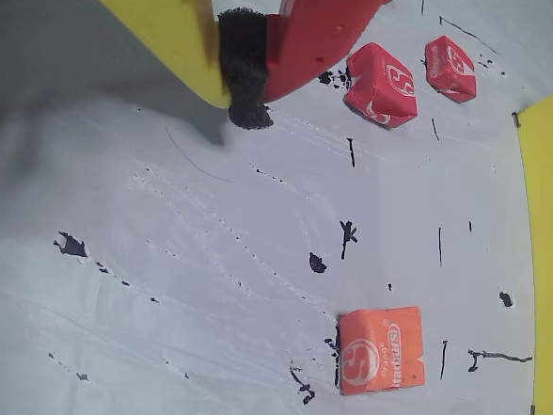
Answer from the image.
Query: Pixel (32, 354) or pixel (371, 98): which one is nearer the camera? Answer in a sentence.
Result: The nearer to the camera, of pixel (32, 354) and pixel (371, 98), is pixel (32, 354).
Query: Find the depth of pixel (4, 293). Answer in a sentence.
Result: From where the picture was taken, pixel (4, 293) is about 17.6 cm away.
Query: Pixel (7, 228) is how far from the camera? Answer in a sentence.
Result: From the lens, pixel (7, 228) is about 18.4 cm away.
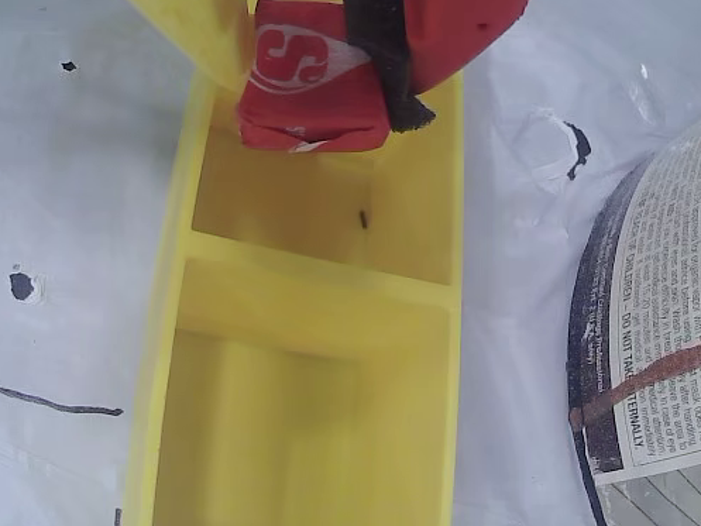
Query: Pixel (154, 47) or pixel (119, 478): which one is nearer the camera? Answer in a sentence.
Result: The nearer to the camera, of pixel (154, 47) and pixel (119, 478), is pixel (119, 478).
Query: Find the depth of pixel (336, 422). Answer in a sentence.
Result: From where the picture was taken, pixel (336, 422) is about 21.5 cm away.
Query: Pixel (151, 254) is how far from the camera? Answer in a sentence.
Result: From the lens, pixel (151, 254) is about 19.9 cm away.
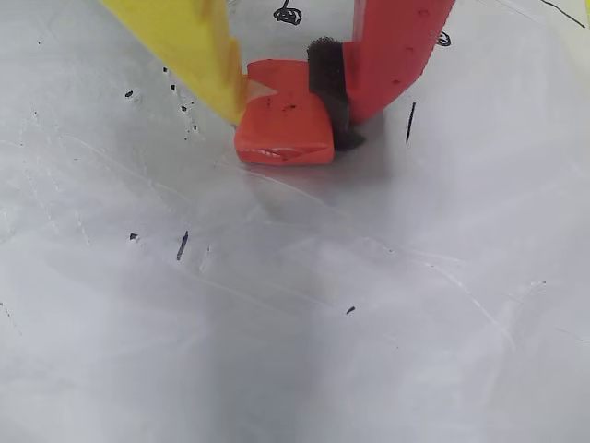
Query: Find the depth of pixel (26, 146). Answer in a sentence.
Result: From where the picture was taken, pixel (26, 146) is about 10.5 cm away.
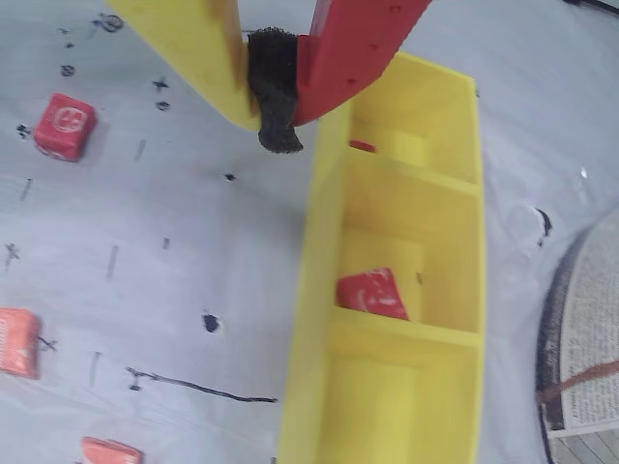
Query: Find the depth of pixel (378, 108). Answer in a sentence.
Result: From where the picture was taken, pixel (378, 108) is about 23.8 cm away.
